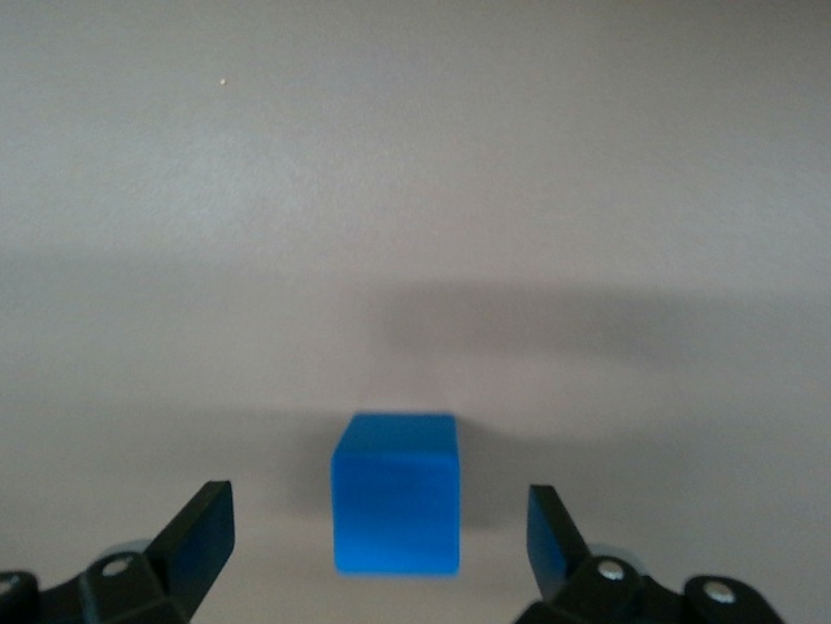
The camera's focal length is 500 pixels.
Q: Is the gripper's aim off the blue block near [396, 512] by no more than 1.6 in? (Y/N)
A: Y
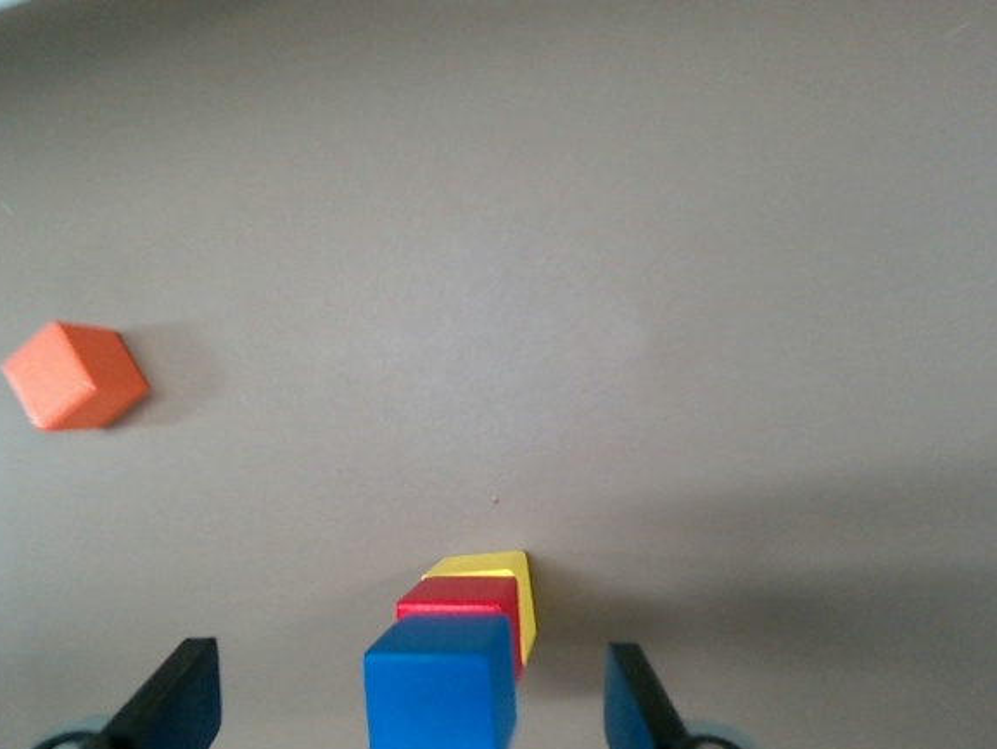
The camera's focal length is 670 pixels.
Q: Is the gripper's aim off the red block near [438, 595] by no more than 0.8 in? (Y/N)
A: N
